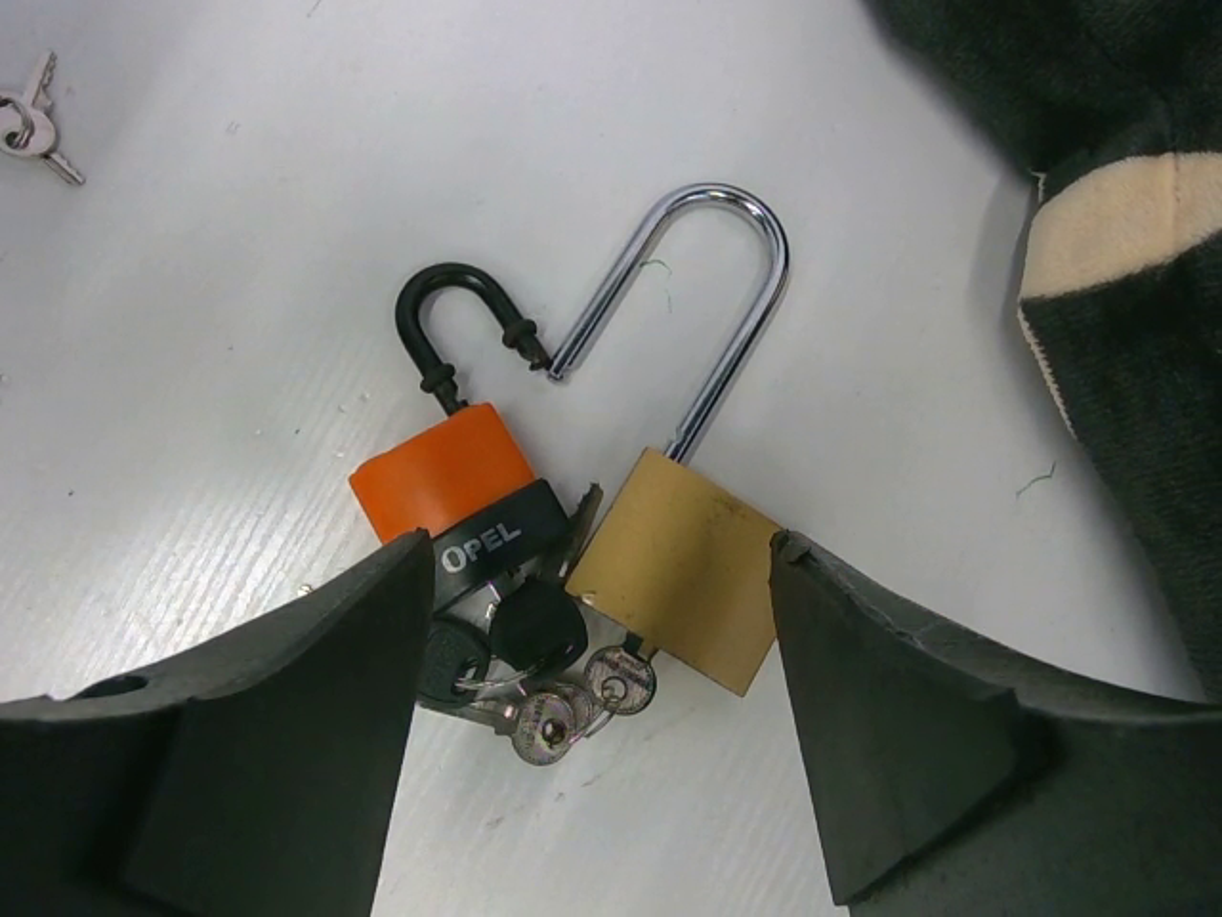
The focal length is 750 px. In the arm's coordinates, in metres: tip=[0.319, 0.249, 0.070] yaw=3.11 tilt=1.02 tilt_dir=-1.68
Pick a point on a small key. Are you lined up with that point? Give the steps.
Small key: pixel (455, 650)
Spot straight below the gripper: (581, 548)
Offset right in the picture: about -0.032 m
Offset up in the picture: about -0.026 m
Picture right, in the arm's axes = (cos(yaw), sin(yaw)) = (cos(3.11), sin(3.11)) = (-1.000, 0.032)
Picture up, in the arm's axes = (-sin(yaw), cos(yaw)) = (-0.032, -1.000)
Move = offset right * picture right + offset up * picture up = -0.032 * (-1.000, 0.032) + (-0.026) * (-0.032, -1.000) = (0.033, 0.025) m
Goal = tip + move = (0.319, 0.249) + (0.033, 0.025) = (0.352, 0.274) m
Length of the move = sqrt(0.033^2 + 0.025^2) = 0.041 m
Lined up (within 0.02 m)? 0.041 >= 0.02, so no
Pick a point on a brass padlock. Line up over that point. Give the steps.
Brass padlock: pixel (673, 568)
Spot straight below the gripper: (581, 548)
Offset right in the picture: about 0.024 m
Offset up in the picture: about -0.005 m
Picture right, in the arm's axes = (cos(yaw), sin(yaw)) = (cos(3.11), sin(3.11)) = (-1.000, 0.032)
Picture up, in the arm's axes = (-sin(yaw), cos(yaw)) = (-0.032, -1.000)
Move = offset right * picture right + offset up * picture up = 0.024 * (-1.000, 0.032) + (-0.005) * (-0.032, -1.000) = (-0.024, 0.006) m
Goal = tip + move = (0.319, 0.249) + (-0.024, 0.006) = (0.295, 0.255) m
Length of the move = sqrt((-0.024)^2 + 0.006^2) = 0.025 m
Lined up before moving (within 0.02 m)? 0.025 >= 0.02, so no
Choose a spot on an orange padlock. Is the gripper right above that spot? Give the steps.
Orange padlock: pixel (461, 482)
Spot straight below the gripper: (581, 548)
Offset right in the picture: about -0.031 m
Offset up in the picture: about 0.016 m
Picture right, in the arm's axes = (cos(yaw), sin(yaw)) = (cos(3.11), sin(3.11)) = (-1.000, 0.032)
Picture up, in the arm's axes = (-sin(yaw), cos(yaw)) = (-0.032, -1.000)
Move = offset right * picture right + offset up * picture up = -0.031 * (-1.000, 0.032) + 0.016 * (-0.032, -1.000) = (0.030, -0.017) m
Goal = tip + move = (0.319, 0.249) + (0.030, -0.017) = (0.349, 0.232) m
Length of the move = sqrt(0.030^2 + (-0.017)^2) = 0.034 m
Lined up (within 0.02 m)? 0.034 >= 0.02, so no
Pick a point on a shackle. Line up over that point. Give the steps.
Shackle: pixel (732, 199)
Spot straight below the gripper: (581, 548)
Offset right in the picture: about 0.045 m
Offset up in the picture: about 0.103 m
Picture right, in the arm's axes = (cos(yaw), sin(yaw)) = (cos(3.11), sin(3.11)) = (-1.000, 0.032)
Picture up, in the arm's axes = (-sin(yaw), cos(yaw)) = (-0.032, -1.000)
Move = offset right * picture right + offset up * picture up = 0.045 * (-1.000, 0.032) + 0.103 * (-0.032, -1.000) = (-0.048, -0.102) m
Goal = tip + move = (0.319, 0.249) + (-0.048, -0.102) = (0.271, 0.147) m
Length of the move = sqrt((-0.048)^2 + (-0.102)^2) = 0.113 m
Lined up before moving (within 0.02 m)? 0.113 >= 0.02, so no
